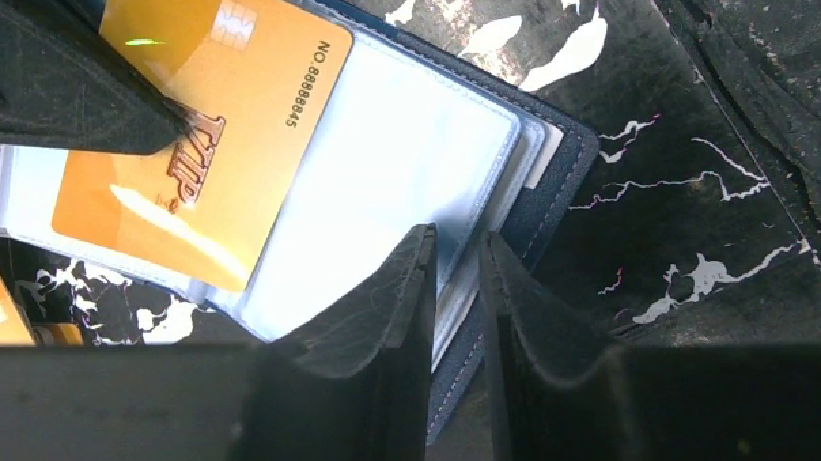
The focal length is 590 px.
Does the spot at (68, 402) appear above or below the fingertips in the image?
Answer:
below
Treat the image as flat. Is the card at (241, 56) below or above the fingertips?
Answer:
above
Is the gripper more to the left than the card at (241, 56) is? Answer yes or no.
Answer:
no
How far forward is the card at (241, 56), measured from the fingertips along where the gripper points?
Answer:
about 0.030 m
